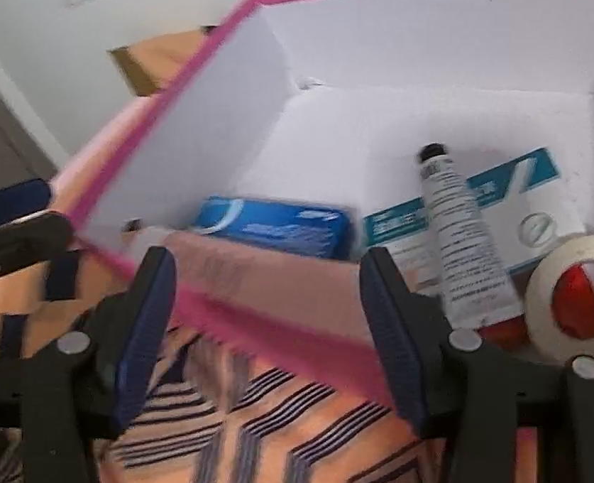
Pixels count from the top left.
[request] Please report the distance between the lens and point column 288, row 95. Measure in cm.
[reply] around 37.4 cm
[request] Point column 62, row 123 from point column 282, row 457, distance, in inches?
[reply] around 47.5 in
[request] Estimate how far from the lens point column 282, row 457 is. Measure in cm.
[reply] around 21.0 cm
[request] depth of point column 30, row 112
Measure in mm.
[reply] around 1181 mm
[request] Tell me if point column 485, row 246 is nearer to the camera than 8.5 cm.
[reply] no
